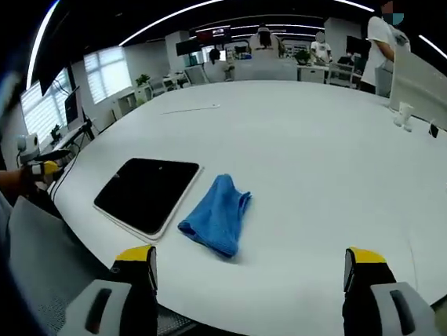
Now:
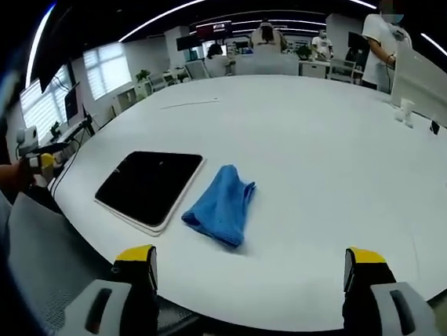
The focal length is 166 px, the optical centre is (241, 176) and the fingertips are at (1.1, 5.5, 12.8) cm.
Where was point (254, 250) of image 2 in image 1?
[249, 259]
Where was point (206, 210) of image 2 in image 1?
[201, 220]
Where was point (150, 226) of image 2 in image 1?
[147, 234]
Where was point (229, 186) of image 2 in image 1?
[224, 195]
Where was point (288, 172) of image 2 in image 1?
[285, 180]
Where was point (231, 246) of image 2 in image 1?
[226, 256]
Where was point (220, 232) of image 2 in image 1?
[215, 242]
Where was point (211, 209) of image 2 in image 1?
[206, 218]
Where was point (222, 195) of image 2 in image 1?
[217, 205]
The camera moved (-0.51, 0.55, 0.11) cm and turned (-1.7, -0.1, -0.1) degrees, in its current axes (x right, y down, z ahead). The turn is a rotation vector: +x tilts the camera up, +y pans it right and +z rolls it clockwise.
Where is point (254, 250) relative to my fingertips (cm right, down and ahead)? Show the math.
In image 1: (249, 259)
Lens distortion: small
Without the rotation = (249, 259) rotated by (1.7, 0.1, 0.1) degrees = (249, 253)
Shift in x = 249 - 254 = -5 px, too small to triangulate
Depth ≈ 16.6 cm
Right of the camera ≈ 1.4 cm
Down from the camera ≈ 8.1 cm
From the fingertips = (right, down, depth) - fingertips = (1.4, 8.1, 16.6) - (1.1, 5.5, 12.8) = (0.3, 2.6, 3.8) cm
Would the fingertips close on that exact spot? no
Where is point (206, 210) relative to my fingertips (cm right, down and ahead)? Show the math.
In image 1: (201, 220)
Lens distortion: small
Without the rotation = (201, 220) rotated by (1.7, 0.1, 0.1) degrees = (202, 215)
Shift in y = 215 - 210 = 5 px, too small to triangulate
Depth ≈ 18.8 cm
Right of the camera ≈ -4.1 cm
Down from the camera ≈ 4.0 cm
From the fingertips = (right, down, depth) - fingertips = (-4.1, 4.0, 18.8) - (1.1, 5.5, 12.8) = (-5.2, -1.5, 6.0) cm
Would the fingertips close on that exact spot? no
